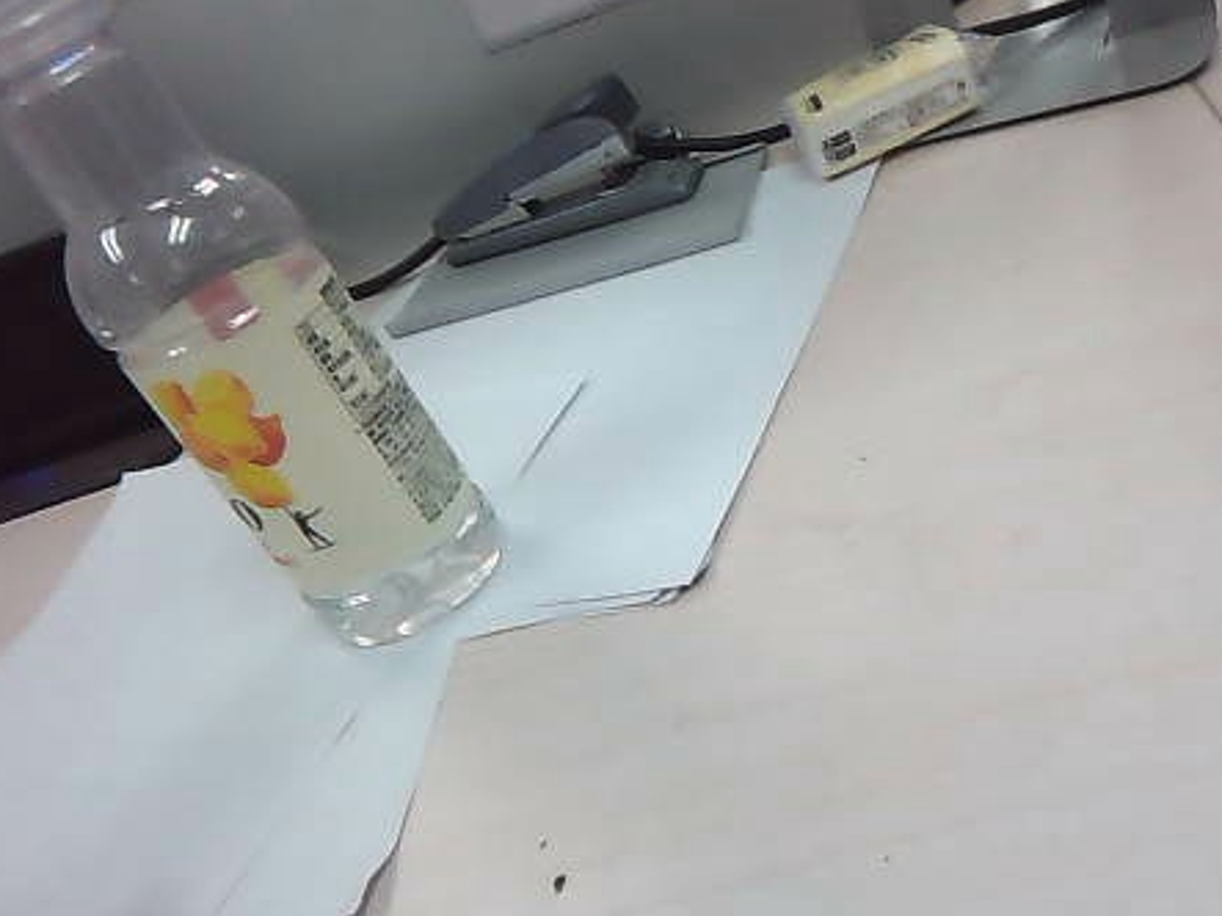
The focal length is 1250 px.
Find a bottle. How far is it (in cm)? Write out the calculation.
Pixel: (199, 277)
Endpoints: (120, 353), (304, 230)
Span in pixels = sqrt((304 - 120)^2 + (353 - 230)^2) = 221 px
True span: about 5.8 cm
Distance from the camera = focal length * true span / span in pixels = 1250 * 5.8 / 221 = 32.8 cm
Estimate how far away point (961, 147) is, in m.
0.536
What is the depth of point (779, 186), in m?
0.574
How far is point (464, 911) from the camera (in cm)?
29.8
